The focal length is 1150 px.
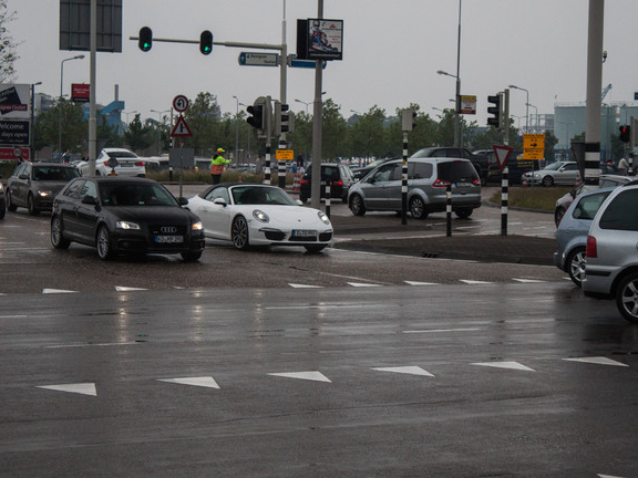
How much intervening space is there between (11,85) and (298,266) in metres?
44.4

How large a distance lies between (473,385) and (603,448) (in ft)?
7.16

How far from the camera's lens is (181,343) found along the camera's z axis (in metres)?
11.0

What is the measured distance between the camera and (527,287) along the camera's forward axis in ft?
57.9

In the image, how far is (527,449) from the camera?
6819mm

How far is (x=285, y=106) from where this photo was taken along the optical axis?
34.4m

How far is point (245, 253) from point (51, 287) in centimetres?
708

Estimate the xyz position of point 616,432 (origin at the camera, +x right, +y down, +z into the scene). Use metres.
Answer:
(1.90, 1.23, 7.34)

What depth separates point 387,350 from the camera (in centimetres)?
1080

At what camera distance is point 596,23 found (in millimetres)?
22475

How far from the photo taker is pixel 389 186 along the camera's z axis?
3692cm

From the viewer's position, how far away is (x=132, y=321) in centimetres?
1267

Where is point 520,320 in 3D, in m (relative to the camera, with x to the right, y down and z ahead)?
(2.33, 0.94, 13.35)

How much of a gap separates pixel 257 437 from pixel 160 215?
1409 cm

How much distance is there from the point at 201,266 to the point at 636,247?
30.1 ft

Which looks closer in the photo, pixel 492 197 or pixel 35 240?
pixel 35 240

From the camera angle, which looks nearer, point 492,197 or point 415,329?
point 415,329

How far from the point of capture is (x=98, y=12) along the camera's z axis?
139ft

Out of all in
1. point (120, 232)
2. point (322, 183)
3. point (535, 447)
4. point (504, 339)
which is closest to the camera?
point (535, 447)

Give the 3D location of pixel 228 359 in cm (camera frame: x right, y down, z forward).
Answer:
(-79, 106, 1013)

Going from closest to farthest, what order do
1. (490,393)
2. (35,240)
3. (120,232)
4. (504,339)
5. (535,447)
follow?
1. (535,447)
2. (490,393)
3. (504,339)
4. (120,232)
5. (35,240)

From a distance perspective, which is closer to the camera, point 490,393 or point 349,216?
point 490,393

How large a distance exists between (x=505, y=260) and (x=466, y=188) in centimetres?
1400
